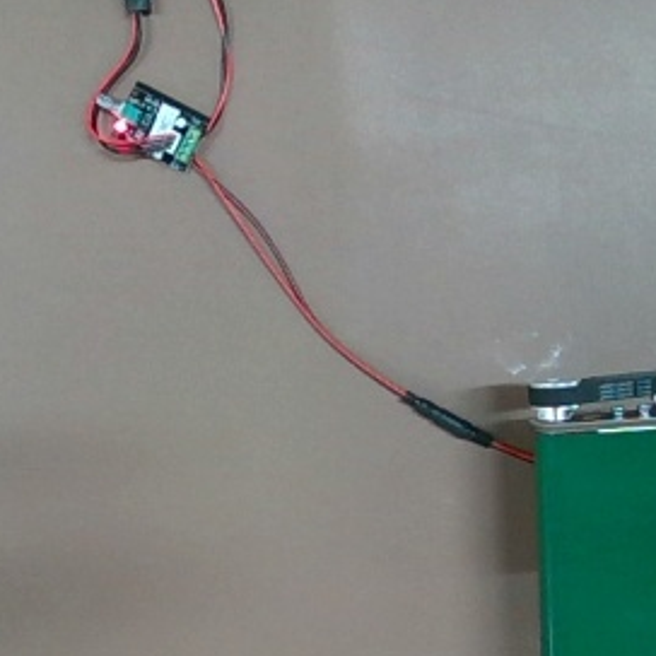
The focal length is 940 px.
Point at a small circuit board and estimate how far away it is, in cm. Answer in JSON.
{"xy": [162, 121], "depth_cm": 54.6}
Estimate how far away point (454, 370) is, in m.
0.57
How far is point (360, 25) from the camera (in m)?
0.54
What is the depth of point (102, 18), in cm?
54.9
